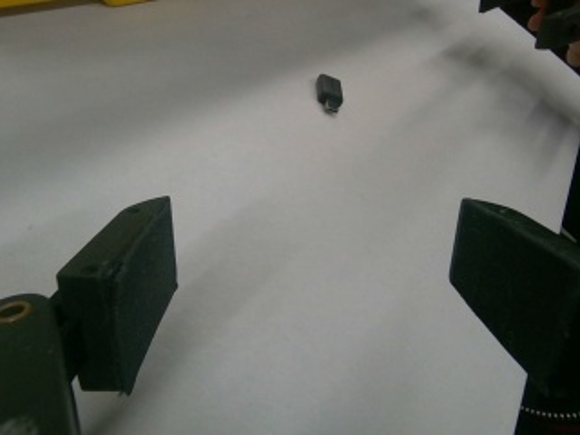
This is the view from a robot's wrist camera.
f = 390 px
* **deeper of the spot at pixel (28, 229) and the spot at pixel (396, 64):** spot at pixel (396, 64)
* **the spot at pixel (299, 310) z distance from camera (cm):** 15.4
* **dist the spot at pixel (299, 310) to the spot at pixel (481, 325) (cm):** 10.0
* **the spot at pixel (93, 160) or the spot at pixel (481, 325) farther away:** spot at pixel (481, 325)
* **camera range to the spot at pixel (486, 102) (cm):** 33.8
